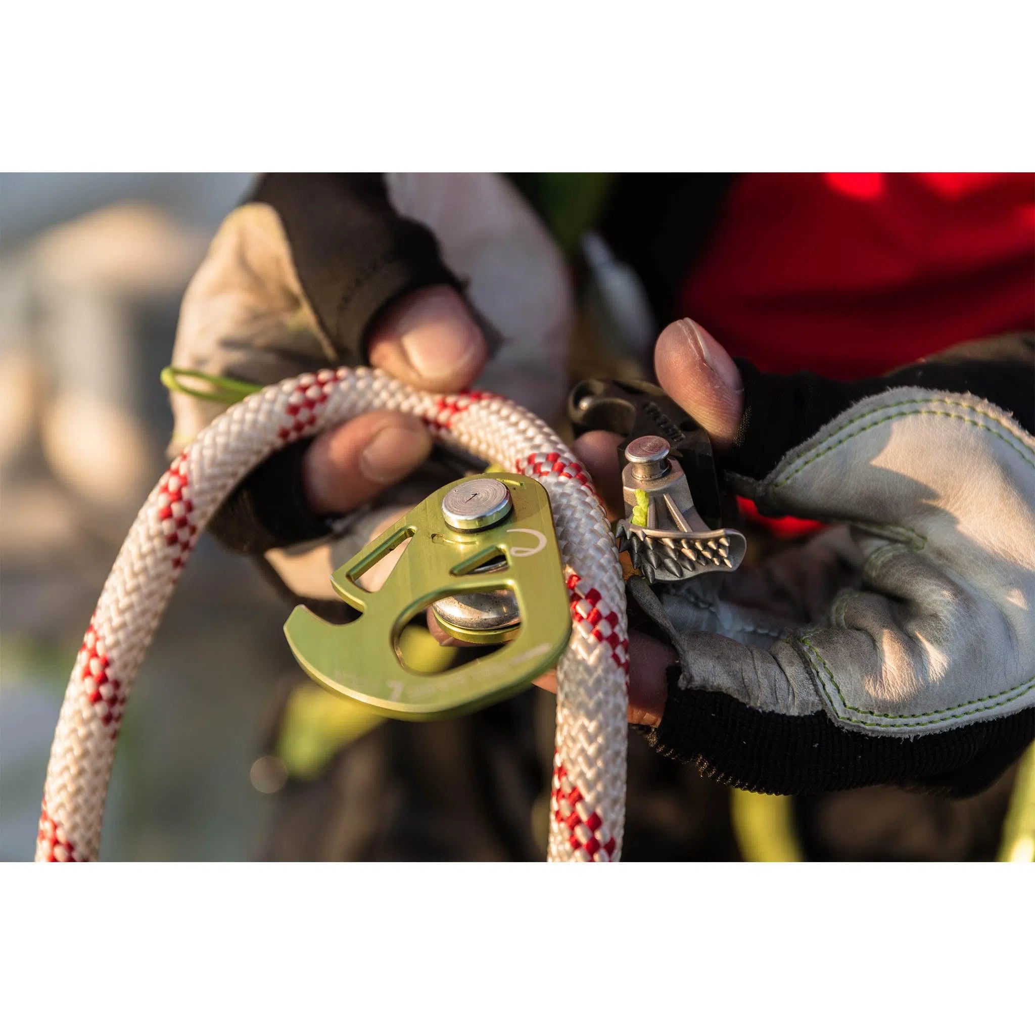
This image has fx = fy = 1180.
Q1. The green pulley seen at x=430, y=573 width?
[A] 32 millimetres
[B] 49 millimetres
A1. B

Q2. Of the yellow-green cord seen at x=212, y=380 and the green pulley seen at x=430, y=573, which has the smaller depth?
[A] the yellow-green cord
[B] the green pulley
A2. B

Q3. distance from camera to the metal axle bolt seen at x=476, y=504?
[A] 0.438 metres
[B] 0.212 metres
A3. B

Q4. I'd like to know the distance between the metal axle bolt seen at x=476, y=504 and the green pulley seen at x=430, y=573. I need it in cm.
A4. 1.5 centimetres

